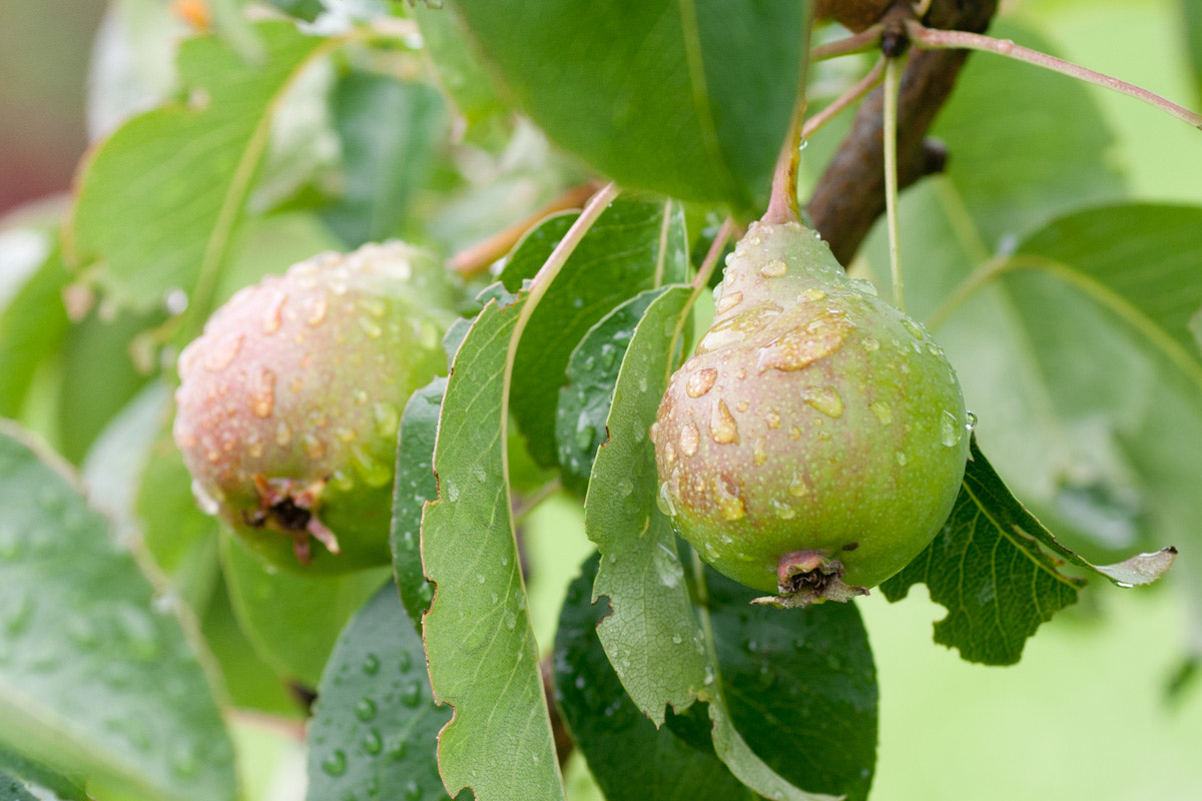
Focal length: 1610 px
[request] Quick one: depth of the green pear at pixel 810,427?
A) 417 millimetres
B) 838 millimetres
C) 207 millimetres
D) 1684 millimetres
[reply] C
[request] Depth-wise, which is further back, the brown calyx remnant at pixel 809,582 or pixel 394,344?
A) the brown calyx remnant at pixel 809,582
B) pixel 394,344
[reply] B
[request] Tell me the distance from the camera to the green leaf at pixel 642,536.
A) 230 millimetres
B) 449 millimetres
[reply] A
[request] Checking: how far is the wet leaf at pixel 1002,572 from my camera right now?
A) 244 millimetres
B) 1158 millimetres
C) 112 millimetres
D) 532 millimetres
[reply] A
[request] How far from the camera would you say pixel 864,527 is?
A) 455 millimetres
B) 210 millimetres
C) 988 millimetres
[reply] B
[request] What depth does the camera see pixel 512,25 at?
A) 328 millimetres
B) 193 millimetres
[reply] B
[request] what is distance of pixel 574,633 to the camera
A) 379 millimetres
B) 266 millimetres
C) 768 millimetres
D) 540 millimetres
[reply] B
